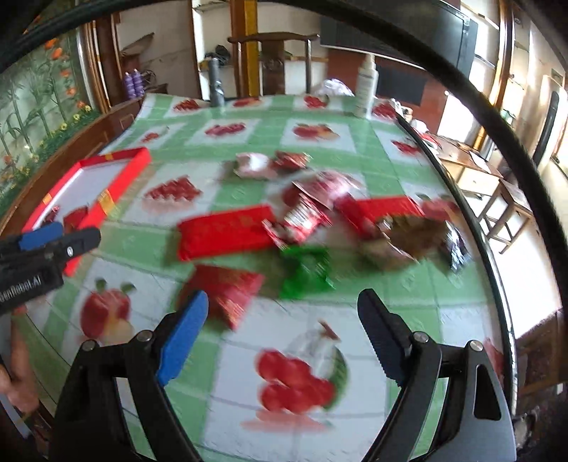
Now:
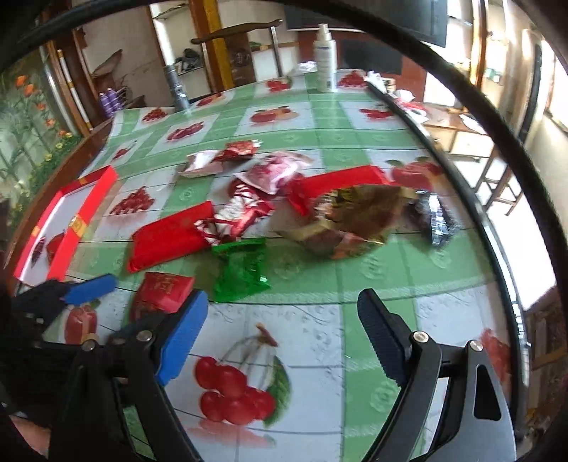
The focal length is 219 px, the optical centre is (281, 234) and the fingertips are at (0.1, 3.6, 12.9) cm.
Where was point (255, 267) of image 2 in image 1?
[322, 271]
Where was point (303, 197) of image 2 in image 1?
[358, 215]
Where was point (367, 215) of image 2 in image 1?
[415, 240]
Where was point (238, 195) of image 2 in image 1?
[303, 205]
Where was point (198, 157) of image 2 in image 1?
[253, 160]
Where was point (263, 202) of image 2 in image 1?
[323, 215]
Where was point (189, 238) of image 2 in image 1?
[251, 237]
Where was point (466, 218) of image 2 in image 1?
[475, 250]
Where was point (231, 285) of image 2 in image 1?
[300, 285]
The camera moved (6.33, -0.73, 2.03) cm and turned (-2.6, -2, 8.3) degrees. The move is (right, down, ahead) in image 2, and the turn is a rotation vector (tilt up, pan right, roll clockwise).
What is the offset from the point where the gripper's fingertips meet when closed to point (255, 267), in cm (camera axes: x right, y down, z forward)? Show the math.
Same point in image 1: (322, 271)
Lens distortion: small
Corrected for the turn = (322, 271) rotated by (2.6, 2, -8.3) degrees = (334, 254)
Parallax in x = 334 - 255 = 79 px
Pixels from centre = 334 - 281 = 53 px
Depth = (focal length · move right - pixels from centre · move ahead) / parallax = (219 · 6.33 - 53 · 2.03) / 79 = (1386.27 - 107.59) / 79 = 1278.68 / 79 = 16.2 cm
Right of the camera = (x - centre x) · depth / focal length = (255 - 281) · 16.2 / 219 = -1.9 cm
Down from the camera = (y - centre y) · depth / focal length = (267 - 234) · 16.2 / 219 = 2.4 cm
From the fingertips = (right, down, depth) - fingertips = (-1.9, 2.4, 16.2) - (0.1, 3.6, 12.9) = (-2.0, -1.2, 3.3) cm
Is that point where the fingertips would close? no
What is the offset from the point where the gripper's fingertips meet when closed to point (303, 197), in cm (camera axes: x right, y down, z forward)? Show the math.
Same point in image 1: (358, 215)
Lens distortion: small
Corrected for the turn = (358, 215) rotated by (2.6, 2, -8.3) degrees = (363, 193)
Parallax in x = 363 - 303 = 60 px
Pixels from centre = 363 - 281 = 82 px
Depth = (focal length · move right - pixels from centre · move ahead) / parallax = (219 · 6.33 - 82 · 2.03) / 60 = (1386.27 - 166.46) / 60 = 1219.81 / 60 = 20.3 cm
Right of the camera = (x - centre x) · depth / focal length = (303 - 281) · 20.3 / 219 = 2.0 cm
Down from the camera = (y - centre y) · depth / focal length = (197 - 234) · 20.3 / 219 = -3.4 cm
From the fingertips = (right, down, depth) - fingertips = (2.0, -3.4, 20.3) - (0.1, 3.6, 12.9) = (1.9, -7.0, 7.4) cm
Is that point where the fingertips would close? no
